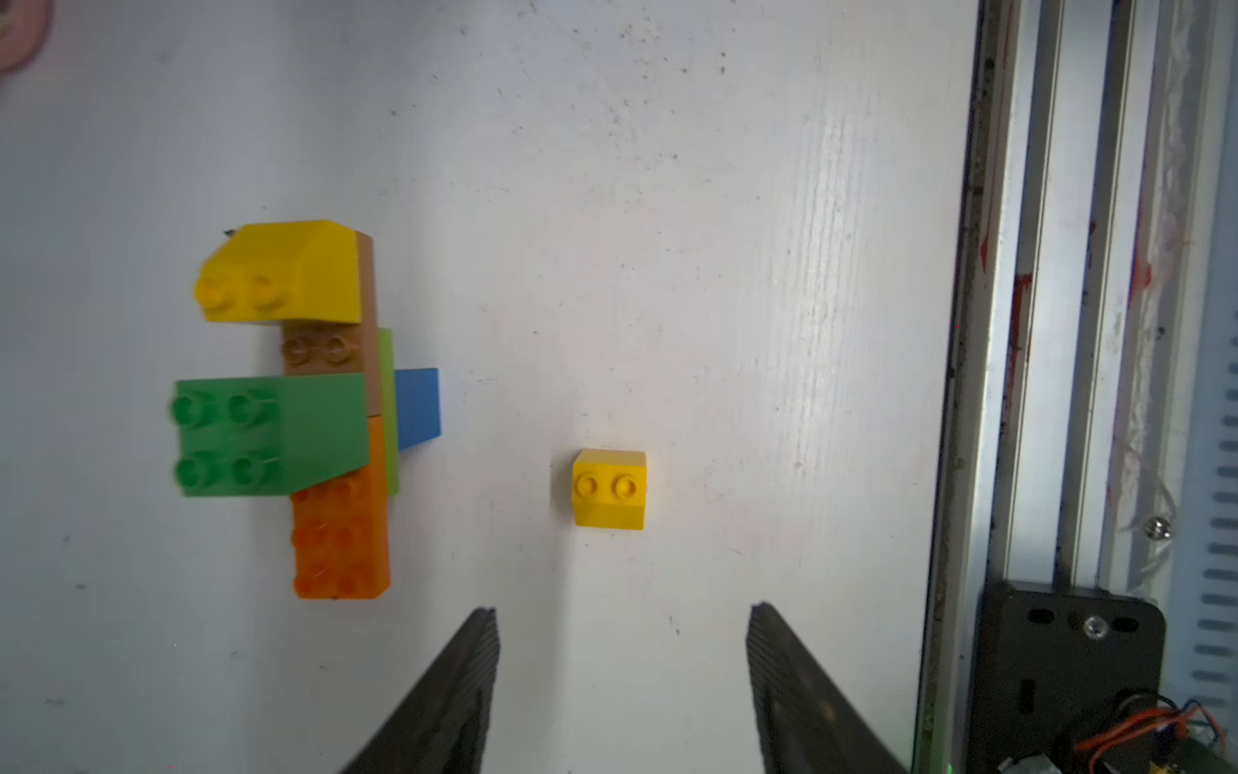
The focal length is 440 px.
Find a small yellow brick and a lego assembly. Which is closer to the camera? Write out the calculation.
Small yellow brick: at (609, 491), depth ≈ 18.3 cm
Lego assembly: at (300, 402), depth ≈ 12.9 cm
Compare the depths: 12.9 < 18.3
Closer: lego assembly
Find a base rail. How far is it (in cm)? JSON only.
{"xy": [1043, 335], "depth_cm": 19.6}
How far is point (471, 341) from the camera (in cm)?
21.5
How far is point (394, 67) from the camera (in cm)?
21.2
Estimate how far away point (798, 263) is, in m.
0.203
